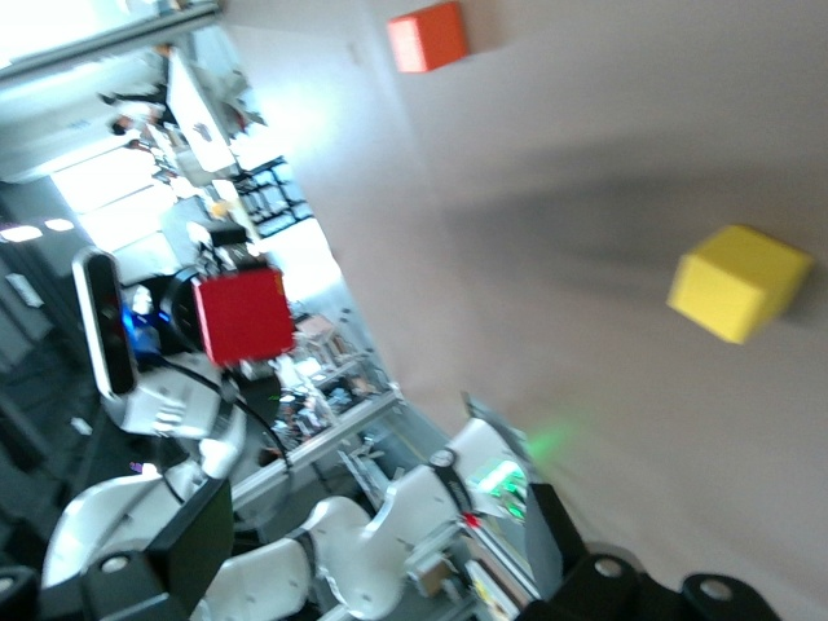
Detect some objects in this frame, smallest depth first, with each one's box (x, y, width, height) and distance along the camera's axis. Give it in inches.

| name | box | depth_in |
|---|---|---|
| yellow cube | [668, 225, 146, 119] | 11.6 |
| orange cube | [388, 1, 80, 71] | 18.1 |

